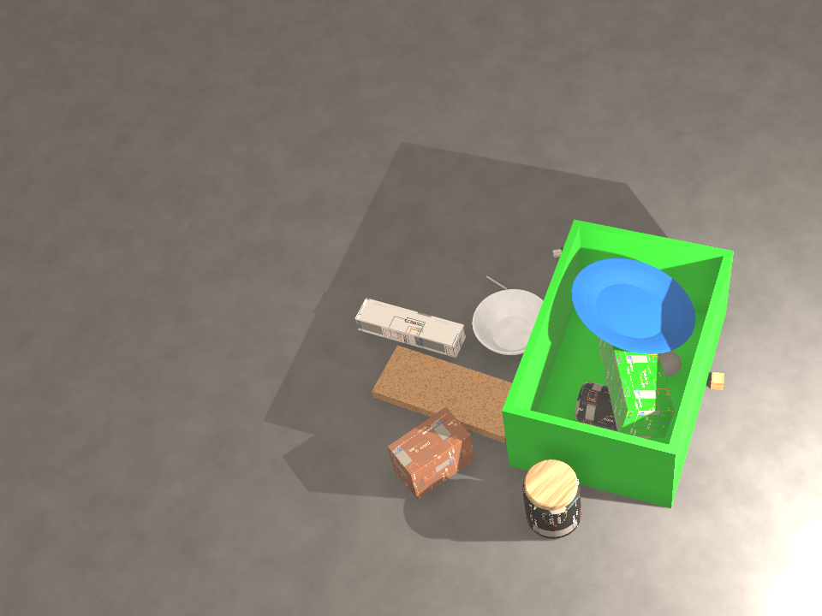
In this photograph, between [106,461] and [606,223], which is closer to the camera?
[106,461]

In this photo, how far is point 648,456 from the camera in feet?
5.93

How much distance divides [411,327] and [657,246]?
0.43 m

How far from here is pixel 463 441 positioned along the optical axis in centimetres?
194.1

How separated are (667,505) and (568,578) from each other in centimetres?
19.1

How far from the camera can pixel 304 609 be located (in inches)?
74.64

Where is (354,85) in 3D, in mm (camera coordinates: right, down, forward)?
(-116, -453, 2548)

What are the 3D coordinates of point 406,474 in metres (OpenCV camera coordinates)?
(-0.007, 0.259, 1.941)

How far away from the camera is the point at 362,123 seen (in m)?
2.48

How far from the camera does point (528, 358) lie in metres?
1.91

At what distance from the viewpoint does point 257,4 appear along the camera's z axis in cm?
273.8

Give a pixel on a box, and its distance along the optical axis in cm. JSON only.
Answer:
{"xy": [411, 327], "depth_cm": 213.0}

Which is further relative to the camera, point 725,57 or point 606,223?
point 725,57

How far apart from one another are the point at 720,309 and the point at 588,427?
327mm

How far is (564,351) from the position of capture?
2102mm

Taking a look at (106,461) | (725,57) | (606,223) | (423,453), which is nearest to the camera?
(423,453)

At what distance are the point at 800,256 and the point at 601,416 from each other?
1.621ft

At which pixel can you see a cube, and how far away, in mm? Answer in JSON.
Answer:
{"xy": [717, 381], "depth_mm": 2010}

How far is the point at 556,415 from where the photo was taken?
203.2 cm
